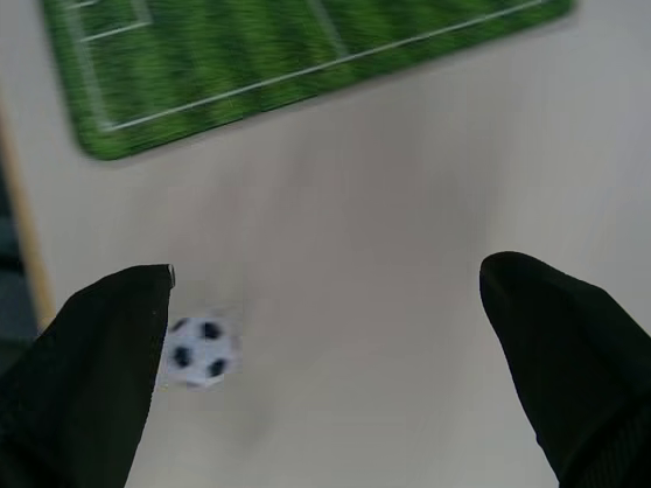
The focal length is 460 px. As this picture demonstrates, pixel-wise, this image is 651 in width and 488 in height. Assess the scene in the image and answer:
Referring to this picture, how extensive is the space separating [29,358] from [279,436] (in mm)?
95

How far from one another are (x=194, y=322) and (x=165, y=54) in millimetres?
132

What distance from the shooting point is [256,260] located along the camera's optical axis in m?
0.17

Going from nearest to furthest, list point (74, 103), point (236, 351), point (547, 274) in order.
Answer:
point (547, 274) → point (236, 351) → point (74, 103)

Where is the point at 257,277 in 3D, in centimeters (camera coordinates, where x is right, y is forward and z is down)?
(-2.5, 16.8, 1.2)

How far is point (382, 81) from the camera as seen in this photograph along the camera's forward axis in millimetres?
208

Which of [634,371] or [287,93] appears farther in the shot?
[287,93]

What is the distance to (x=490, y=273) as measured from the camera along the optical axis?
0.323ft

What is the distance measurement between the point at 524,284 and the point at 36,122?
0.19 m

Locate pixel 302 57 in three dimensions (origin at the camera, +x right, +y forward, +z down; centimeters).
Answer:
(-1.1, 21.1, -8.5)

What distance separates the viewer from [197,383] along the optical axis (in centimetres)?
14.3

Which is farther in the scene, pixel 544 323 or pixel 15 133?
pixel 15 133

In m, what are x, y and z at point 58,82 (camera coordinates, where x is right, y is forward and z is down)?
(-0.116, 0.195, -0.070)

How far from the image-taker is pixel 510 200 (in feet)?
0.61

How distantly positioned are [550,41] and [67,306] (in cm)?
23.6

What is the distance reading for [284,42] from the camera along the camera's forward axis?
0.21 metres

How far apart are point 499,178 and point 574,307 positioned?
0.13 metres

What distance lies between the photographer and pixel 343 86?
0.21 metres

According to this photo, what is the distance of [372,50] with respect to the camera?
0.21m

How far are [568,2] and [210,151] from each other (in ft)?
0.63

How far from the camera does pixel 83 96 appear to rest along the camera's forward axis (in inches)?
7.60

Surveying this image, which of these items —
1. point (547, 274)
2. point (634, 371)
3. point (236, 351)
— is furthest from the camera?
point (236, 351)

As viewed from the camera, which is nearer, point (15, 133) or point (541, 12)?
point (15, 133)
